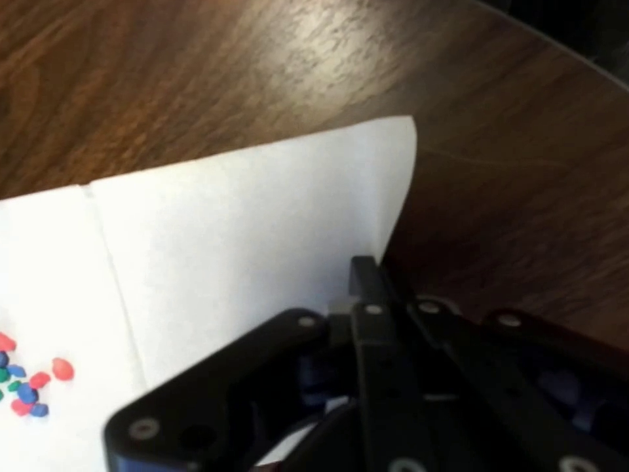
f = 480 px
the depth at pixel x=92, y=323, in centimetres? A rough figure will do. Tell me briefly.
From the lens, pixel x=92, y=323 is about 18 centimetres away.
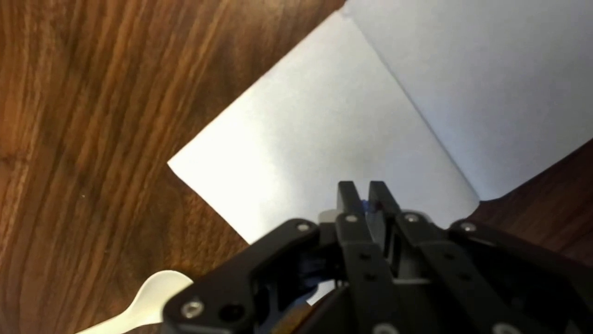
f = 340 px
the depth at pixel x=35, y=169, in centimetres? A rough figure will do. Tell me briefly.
From the lens, pixel x=35, y=169 is about 19 centimetres away.
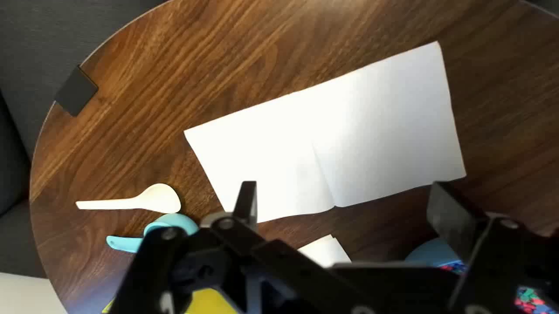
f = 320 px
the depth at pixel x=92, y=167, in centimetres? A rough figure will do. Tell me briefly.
From the lens, pixel x=92, y=167 is about 36 centimetres away.
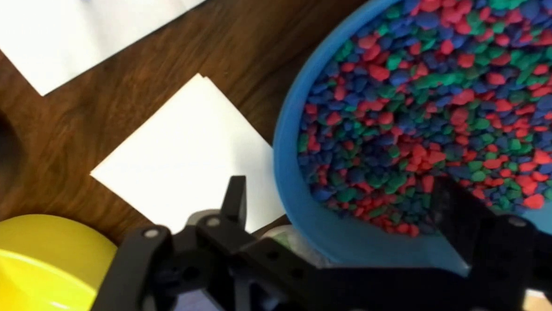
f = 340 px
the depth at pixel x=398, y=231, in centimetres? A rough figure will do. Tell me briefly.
From the lens, pixel x=398, y=231 is about 22 centimetres away.
